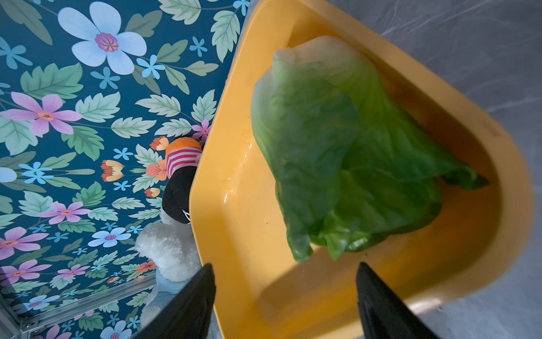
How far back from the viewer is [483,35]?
118mm

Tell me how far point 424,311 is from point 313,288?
154 mm

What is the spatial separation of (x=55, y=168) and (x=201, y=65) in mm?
317

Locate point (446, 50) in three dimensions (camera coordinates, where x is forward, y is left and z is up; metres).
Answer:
(0.131, -0.116, 0.074)

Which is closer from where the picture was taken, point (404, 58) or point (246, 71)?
point (404, 58)

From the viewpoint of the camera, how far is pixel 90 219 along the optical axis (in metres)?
0.453

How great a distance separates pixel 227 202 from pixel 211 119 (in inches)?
6.91

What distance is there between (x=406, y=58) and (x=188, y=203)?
34.2cm

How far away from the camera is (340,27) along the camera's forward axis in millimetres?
118

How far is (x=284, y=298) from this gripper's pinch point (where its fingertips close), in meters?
0.215

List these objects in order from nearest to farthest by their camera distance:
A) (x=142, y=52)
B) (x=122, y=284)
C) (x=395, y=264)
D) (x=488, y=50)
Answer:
(x=488, y=50) < (x=395, y=264) < (x=142, y=52) < (x=122, y=284)

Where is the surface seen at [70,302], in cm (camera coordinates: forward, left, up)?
(65.3, 72.1, -44.0)

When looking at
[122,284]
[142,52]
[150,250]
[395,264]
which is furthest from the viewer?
[122,284]

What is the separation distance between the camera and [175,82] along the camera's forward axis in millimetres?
331

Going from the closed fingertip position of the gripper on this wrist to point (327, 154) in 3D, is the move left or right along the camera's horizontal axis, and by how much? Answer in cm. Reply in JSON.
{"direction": "right", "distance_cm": 2.3}

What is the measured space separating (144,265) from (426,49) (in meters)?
0.950

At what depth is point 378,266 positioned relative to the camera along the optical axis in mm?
169

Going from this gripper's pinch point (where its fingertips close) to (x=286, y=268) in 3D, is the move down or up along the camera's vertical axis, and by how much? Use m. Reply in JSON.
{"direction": "down", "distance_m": 0.084}

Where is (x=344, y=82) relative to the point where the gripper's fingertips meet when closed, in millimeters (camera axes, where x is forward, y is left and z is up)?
(12, -36, 94)

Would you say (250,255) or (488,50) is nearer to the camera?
(488,50)

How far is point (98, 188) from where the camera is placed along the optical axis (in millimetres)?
406

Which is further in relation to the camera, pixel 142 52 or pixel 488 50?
pixel 142 52

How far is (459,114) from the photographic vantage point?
7.9cm

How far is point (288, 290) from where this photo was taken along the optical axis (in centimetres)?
26.2

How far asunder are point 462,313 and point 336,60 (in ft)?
0.615

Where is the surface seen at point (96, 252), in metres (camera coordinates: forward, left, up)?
(0.539, 0.526, -0.231)

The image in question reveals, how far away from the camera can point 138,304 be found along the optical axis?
74.4 cm
